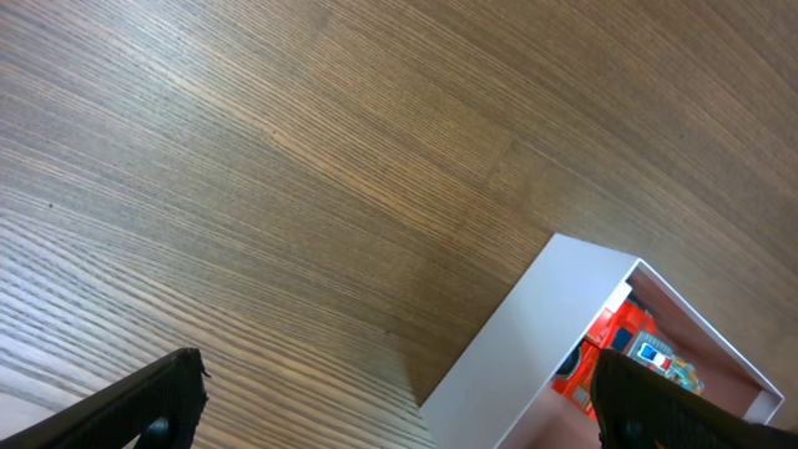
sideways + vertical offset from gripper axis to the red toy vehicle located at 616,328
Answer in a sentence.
Move the gripper 165 mm to the right and 133 mm down.
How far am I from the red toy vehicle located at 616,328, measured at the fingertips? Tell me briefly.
Around 272 mm, I'd say.
